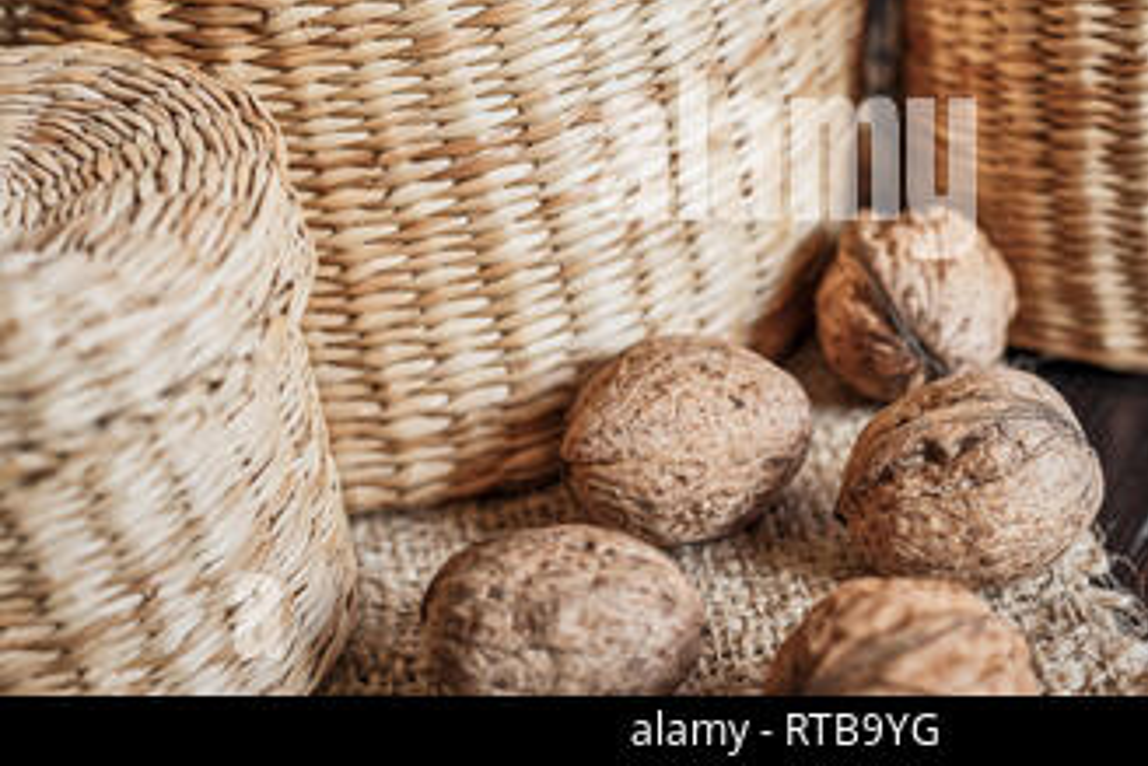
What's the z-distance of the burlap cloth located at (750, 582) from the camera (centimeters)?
Depth: 44.4 centimeters.
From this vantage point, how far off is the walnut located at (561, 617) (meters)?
About 0.403 meters from the camera.
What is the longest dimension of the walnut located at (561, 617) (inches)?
It comes to about 1.6 inches.
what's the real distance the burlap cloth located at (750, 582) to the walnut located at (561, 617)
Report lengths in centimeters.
~4.9 centimeters
